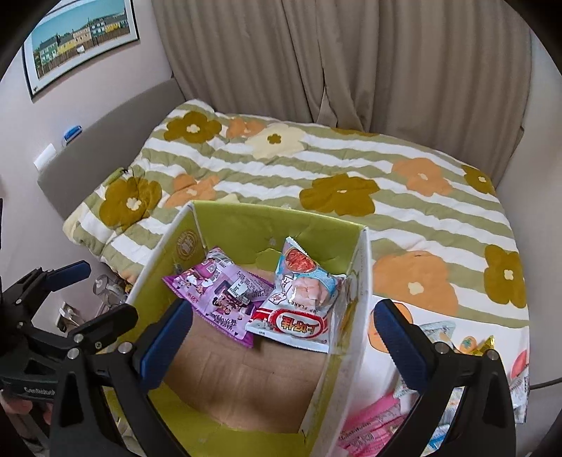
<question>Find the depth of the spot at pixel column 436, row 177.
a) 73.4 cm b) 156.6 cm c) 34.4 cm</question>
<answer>a</answer>
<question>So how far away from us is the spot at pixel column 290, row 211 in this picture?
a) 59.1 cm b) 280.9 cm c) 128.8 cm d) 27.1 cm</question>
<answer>d</answer>
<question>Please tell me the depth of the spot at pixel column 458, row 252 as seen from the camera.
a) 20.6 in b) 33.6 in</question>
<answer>a</answer>
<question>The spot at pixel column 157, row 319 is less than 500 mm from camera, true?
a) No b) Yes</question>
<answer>b</answer>
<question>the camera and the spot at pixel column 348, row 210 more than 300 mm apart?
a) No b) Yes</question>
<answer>b</answer>
